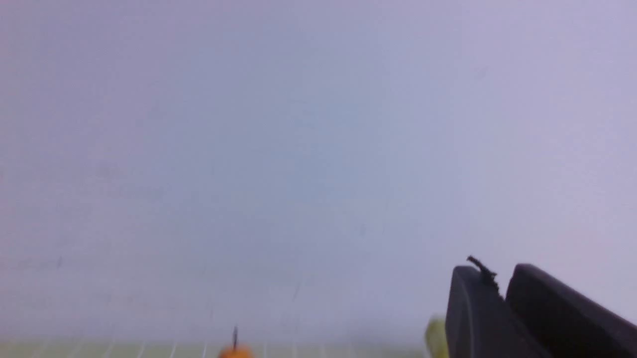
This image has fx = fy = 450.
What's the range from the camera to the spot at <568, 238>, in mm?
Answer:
899 mm
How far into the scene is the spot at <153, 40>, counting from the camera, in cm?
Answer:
69.4 cm
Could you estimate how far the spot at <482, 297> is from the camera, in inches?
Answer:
3.9 in
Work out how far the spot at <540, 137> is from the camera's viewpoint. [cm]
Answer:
84.8 cm
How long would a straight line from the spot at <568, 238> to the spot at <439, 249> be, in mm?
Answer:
268 mm
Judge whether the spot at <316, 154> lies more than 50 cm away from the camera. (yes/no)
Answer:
Yes
